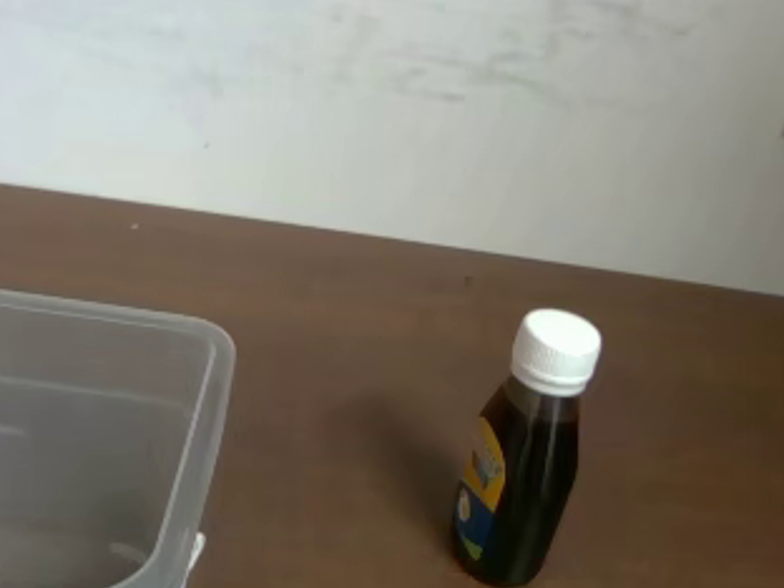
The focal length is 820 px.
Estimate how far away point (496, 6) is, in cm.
56.5
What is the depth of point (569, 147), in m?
0.618
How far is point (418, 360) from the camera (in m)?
0.490
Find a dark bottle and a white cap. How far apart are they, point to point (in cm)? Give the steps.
Dark bottle: pixel (516, 488), depth ≈ 31.3 cm
White cap: pixel (561, 340), depth ≈ 29.4 cm
Offset in the image plane ≈ 5.9 cm
Depth offset = 31.3 - 29.4 = 1.9 cm
Total distance = √(offset in the image plane² + depth offset²) = √(5.9² + 1.9²) = 6.2 cm
